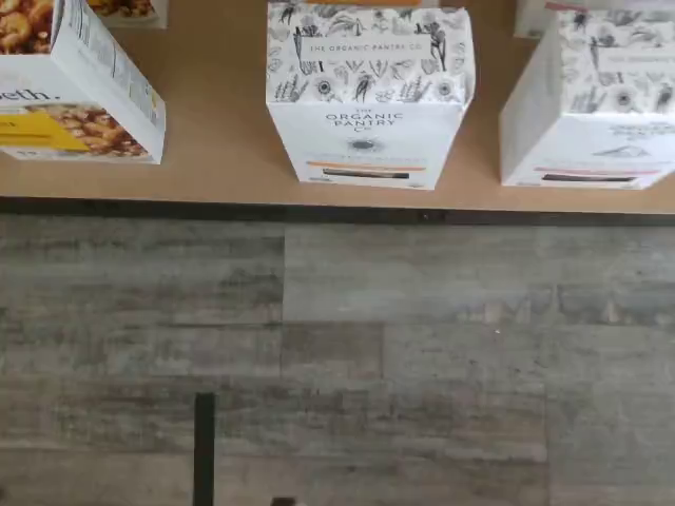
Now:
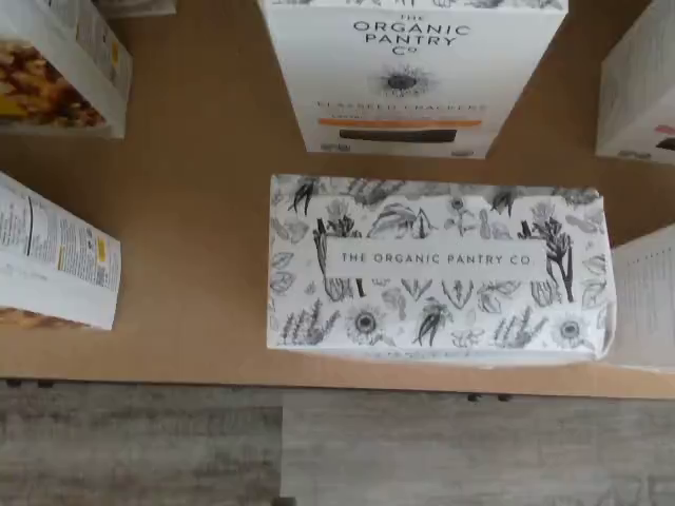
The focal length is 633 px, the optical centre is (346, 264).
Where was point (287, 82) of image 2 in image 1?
out of view
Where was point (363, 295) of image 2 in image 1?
[322, 71]
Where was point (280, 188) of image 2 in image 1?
[273, 10]
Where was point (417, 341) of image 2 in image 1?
[355, 98]
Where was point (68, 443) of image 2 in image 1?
[126, 263]
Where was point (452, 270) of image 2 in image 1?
[375, 54]
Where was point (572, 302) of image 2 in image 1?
[445, 70]
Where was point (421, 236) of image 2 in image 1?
[357, 34]
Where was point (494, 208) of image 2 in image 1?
[400, 17]
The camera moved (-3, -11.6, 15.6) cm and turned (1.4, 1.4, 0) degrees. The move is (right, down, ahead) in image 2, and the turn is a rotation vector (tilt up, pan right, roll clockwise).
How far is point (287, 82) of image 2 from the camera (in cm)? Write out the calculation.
In image 1: out of view, so can't triangulate
Estimated depth ≈ 32.0 cm
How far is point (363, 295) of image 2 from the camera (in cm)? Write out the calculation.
In image 1: (322, 71)
Lens distortion: small
With the camera's turn undone = (322, 71) rotated by (-1.4, -1.4, 0) degrees = (307, 88)
Disparity in y = 88 - 295 = -207 px
Pixels from centre = 88 - 264 = -176 px
Depth = (focal length × move down - pixels from centre × move ahead) / disparity = (633 × (-11.6) - (-176) × 15.6) / (-207) = (-7342.8 - (-2745.6)) / (-207) = -4597.2 / (-207) = 22.2 cm
